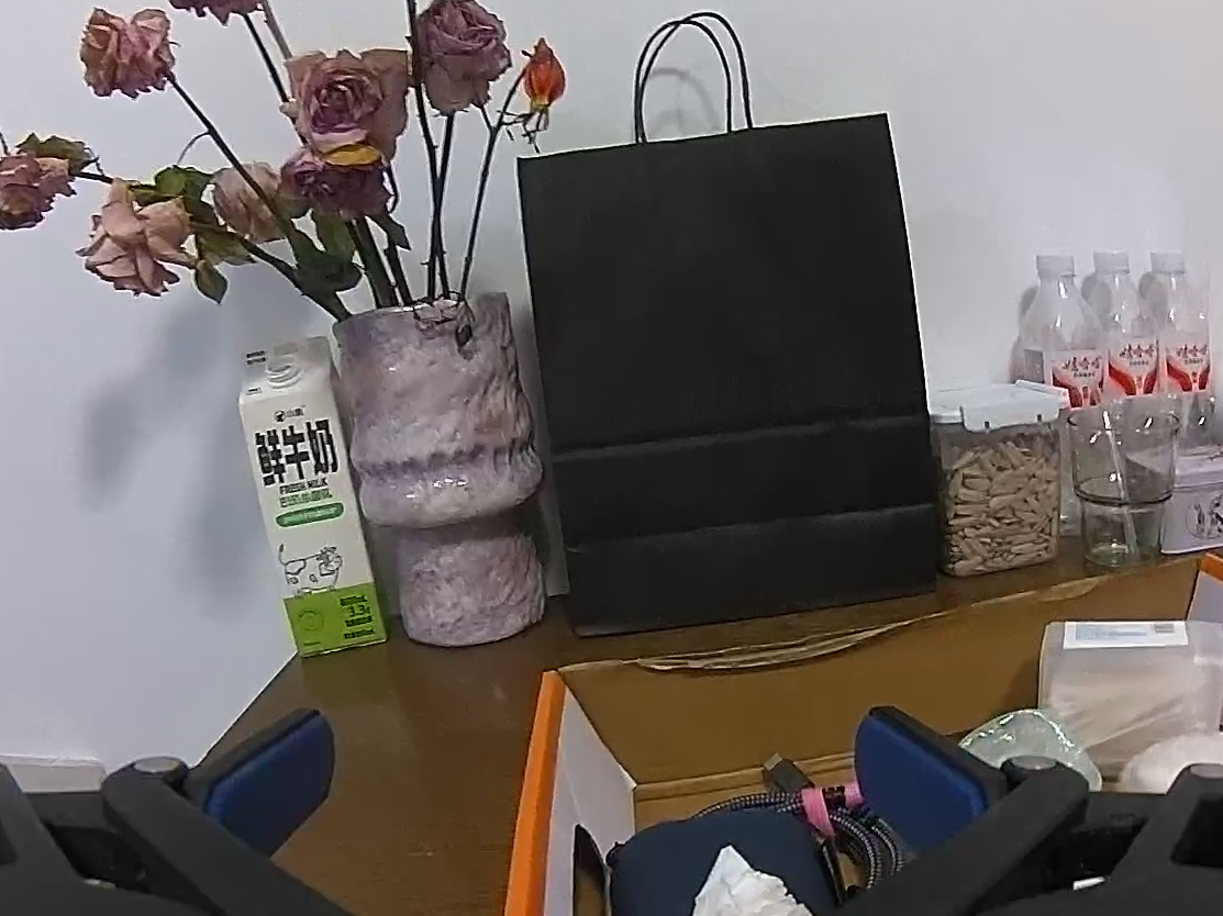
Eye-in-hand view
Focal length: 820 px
Operator: How wide is the black paper bag at x=726, y=324, so I know how far to open the claw? A rough figure will do. Tell me briefly.
Robot: Probably around 25cm.
Operator: Which is nearer to the camera, would you say: the white tissue at x=740, y=900 or the black paper bag at x=726, y=324? Answer in a sentence.
Robot: The nearer one is the white tissue.
Operator: What is the distance between the orange-edged cardboard box at x=635, y=740 and the milk carton at x=287, y=409, measured point to point? A rough figure will do. Tell me briefly.
Robot: approx 37cm
Operator: Estimate the distance that separates the black paper bag at x=726, y=324 and the white tissue at x=740, y=900. A rough figure will do. Tell me briefly.
Robot: Estimated: 40cm.
